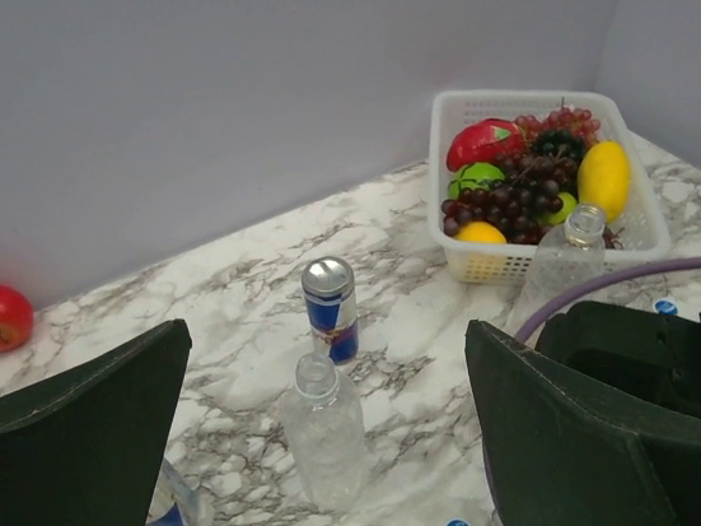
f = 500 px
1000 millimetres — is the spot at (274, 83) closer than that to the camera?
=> yes
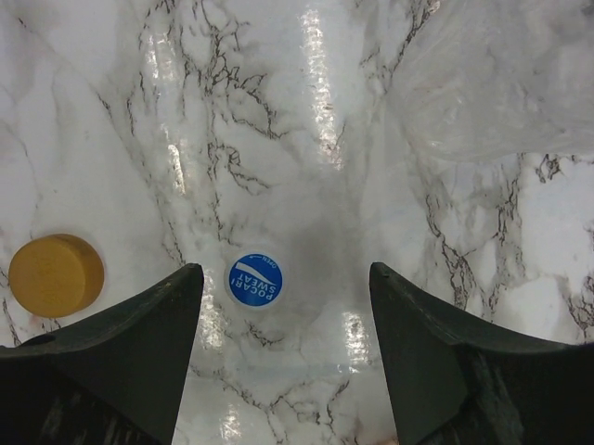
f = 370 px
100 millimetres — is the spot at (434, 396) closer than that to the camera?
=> yes
